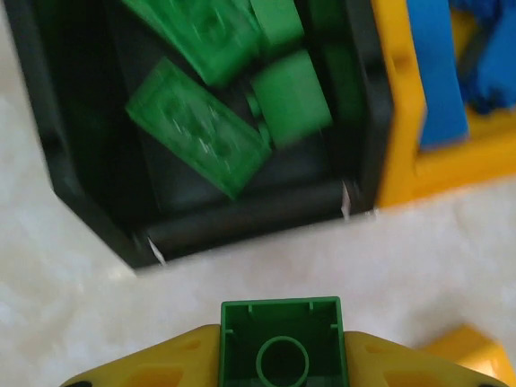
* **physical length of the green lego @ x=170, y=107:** 67 millimeters
